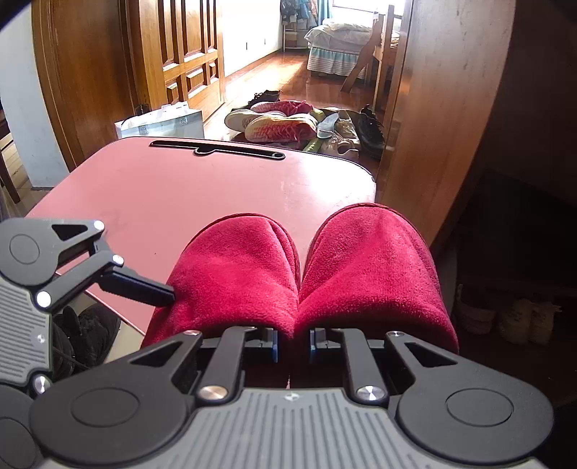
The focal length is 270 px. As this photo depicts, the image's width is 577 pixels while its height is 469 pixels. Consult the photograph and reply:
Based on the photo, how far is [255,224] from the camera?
0.18 m

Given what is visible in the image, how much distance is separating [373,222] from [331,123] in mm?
874

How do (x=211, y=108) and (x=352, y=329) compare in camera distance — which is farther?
(x=211, y=108)

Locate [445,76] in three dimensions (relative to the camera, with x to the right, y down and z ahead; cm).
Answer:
(16.3, -18.3, 20.5)

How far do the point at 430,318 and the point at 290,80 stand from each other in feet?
7.23

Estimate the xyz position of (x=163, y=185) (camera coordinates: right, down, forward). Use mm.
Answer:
(-188, -96, 362)

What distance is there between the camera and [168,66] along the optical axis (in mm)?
724

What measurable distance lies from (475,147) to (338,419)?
0.22m

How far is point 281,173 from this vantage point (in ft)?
1.25

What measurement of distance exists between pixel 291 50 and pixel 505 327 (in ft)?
13.57

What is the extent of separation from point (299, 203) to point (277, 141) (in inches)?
27.36

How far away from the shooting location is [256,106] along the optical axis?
1020 millimetres

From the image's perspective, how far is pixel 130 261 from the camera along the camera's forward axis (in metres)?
0.26

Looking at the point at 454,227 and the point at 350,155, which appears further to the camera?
the point at 350,155

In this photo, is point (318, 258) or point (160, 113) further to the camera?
point (160, 113)

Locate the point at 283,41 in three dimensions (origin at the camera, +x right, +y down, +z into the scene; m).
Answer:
(-0.093, -3.011, 3.028)

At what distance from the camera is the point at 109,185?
367mm

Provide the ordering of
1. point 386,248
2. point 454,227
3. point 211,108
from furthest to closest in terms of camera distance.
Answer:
point 211,108, point 454,227, point 386,248

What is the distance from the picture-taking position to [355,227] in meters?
0.17

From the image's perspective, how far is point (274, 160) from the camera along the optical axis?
0.41 meters

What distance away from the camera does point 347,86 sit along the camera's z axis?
160.1 cm

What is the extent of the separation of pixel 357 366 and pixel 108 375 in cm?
6.7

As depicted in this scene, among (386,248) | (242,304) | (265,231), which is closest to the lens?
(242,304)
